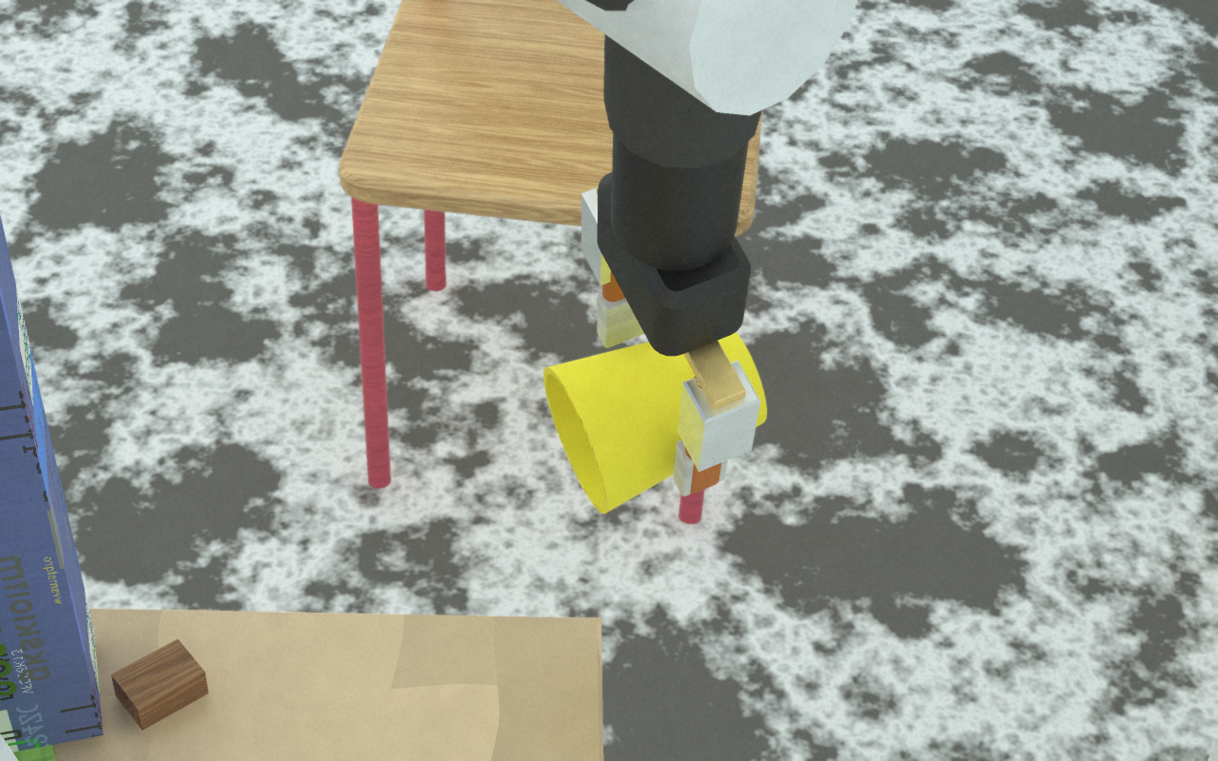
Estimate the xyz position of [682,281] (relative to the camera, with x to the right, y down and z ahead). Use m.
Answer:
(0.026, -0.034, 0.619)

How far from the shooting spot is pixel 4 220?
2514 mm

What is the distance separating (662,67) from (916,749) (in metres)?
1.538

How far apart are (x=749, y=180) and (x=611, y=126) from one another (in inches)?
52.77

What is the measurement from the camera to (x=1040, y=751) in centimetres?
192.4

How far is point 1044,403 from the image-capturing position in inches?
92.00

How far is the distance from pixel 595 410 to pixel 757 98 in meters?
0.239

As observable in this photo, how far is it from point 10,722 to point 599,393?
0.275 meters

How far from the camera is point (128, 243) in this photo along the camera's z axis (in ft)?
8.169

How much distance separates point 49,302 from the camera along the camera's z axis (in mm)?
2388

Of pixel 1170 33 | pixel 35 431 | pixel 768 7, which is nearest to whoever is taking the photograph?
pixel 768 7

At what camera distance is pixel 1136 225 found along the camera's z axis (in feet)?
8.646

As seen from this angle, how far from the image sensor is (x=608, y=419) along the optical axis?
720 mm

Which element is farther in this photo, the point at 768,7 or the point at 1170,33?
the point at 1170,33

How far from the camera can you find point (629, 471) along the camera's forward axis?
72.7 cm

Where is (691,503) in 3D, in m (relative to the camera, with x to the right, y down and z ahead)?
(0.098, 0.146, 2.122)

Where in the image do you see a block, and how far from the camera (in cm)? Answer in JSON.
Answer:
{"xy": [160, 684], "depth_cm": 75.6}

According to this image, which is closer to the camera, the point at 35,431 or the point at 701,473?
the point at 35,431
